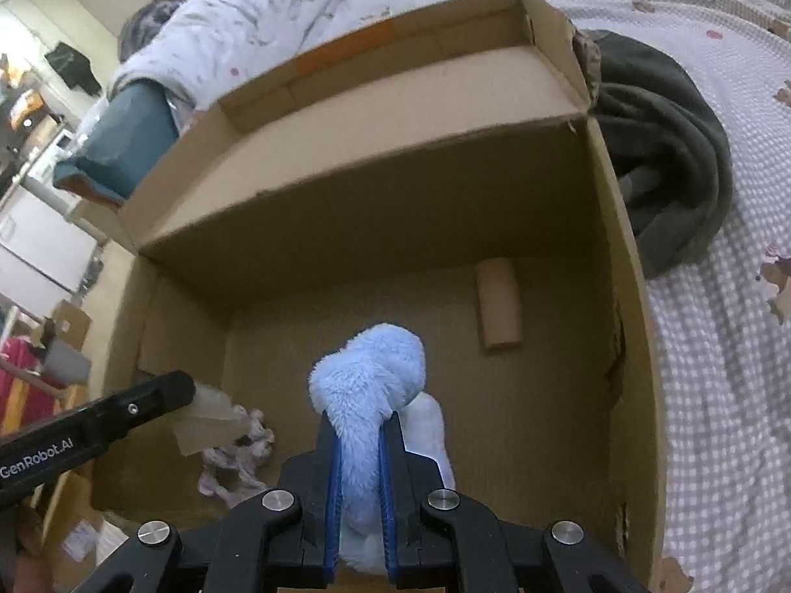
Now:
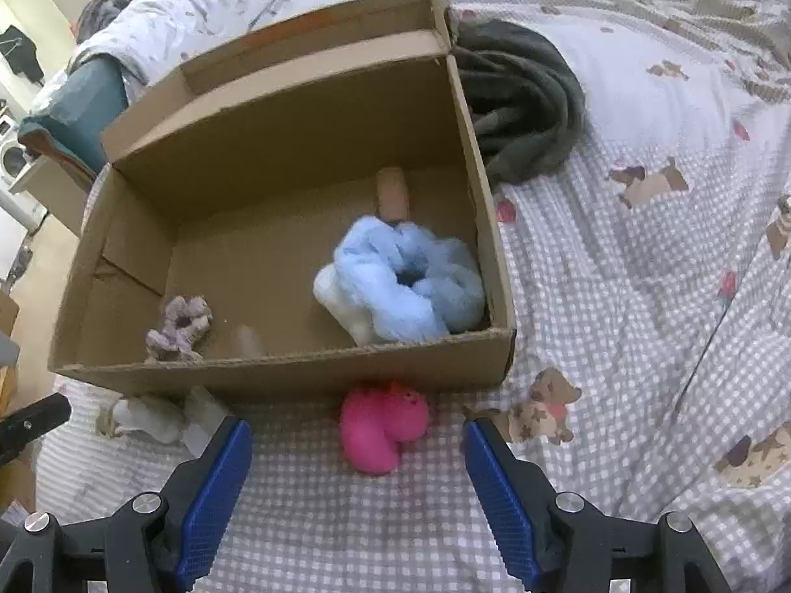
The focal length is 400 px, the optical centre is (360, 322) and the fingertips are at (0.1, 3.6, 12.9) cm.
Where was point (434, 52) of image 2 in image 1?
[565, 111]
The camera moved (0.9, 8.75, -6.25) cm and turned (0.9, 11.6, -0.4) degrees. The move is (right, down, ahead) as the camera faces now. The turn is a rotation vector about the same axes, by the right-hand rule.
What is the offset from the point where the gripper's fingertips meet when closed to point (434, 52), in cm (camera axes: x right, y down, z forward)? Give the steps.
Match in image 1: (565, 111)
Lens distortion: too large to triangulate
Depth by eye: about 20.8 cm
Right of the camera: about 4.7 cm
Down from the camera: about -17.2 cm
From the fingertips = (right, down, depth) - fingertips = (4.7, -17.2, 20.8) - (0.1, 3.6, 12.9) = (4.6, -20.8, 7.9) cm
Between the fingers? no
